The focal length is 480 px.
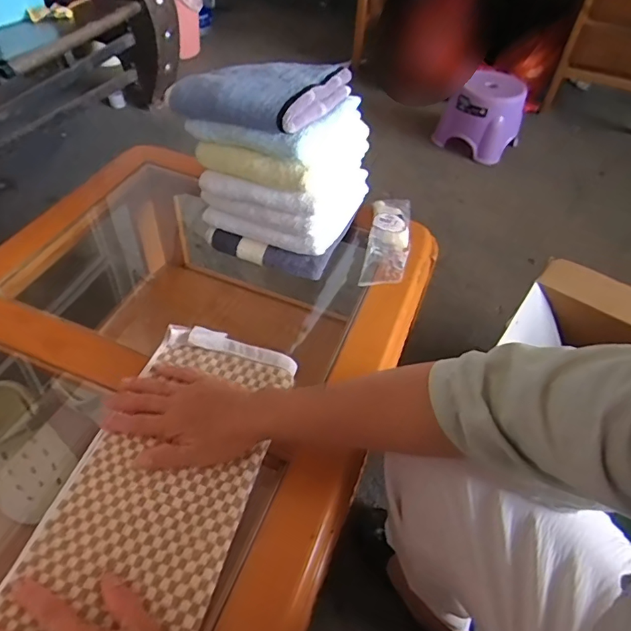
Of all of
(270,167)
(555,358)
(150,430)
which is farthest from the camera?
(270,167)

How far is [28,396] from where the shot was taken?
0.816 metres

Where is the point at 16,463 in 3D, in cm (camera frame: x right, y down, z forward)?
(-44.6, 22.0, 71.9)

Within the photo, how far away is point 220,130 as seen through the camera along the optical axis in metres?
0.576

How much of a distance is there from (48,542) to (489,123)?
1.575 metres

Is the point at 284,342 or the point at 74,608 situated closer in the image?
the point at 74,608

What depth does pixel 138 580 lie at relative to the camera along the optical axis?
400mm

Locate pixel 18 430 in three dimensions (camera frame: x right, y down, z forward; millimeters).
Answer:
(-443, 171, 720)

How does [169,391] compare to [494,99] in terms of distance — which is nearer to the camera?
[169,391]

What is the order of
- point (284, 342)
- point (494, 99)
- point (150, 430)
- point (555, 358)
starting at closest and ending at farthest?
point (555, 358) → point (150, 430) → point (284, 342) → point (494, 99)

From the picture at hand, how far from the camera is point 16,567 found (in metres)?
0.400

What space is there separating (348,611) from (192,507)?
0.431 m

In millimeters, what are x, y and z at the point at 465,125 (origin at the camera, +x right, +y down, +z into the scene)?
(476, -600, 1525)

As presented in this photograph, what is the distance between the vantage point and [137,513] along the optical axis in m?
0.434

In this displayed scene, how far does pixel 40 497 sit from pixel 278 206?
0.553 meters

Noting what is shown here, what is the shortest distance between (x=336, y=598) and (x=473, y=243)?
36.35 inches

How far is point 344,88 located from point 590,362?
463mm

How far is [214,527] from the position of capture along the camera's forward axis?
42.9cm

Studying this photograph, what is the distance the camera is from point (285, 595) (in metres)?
0.441

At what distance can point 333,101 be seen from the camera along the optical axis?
0.611 meters

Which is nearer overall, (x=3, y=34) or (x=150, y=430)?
(x=150, y=430)

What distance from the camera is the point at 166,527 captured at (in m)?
0.428

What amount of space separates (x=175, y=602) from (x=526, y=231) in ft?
4.887
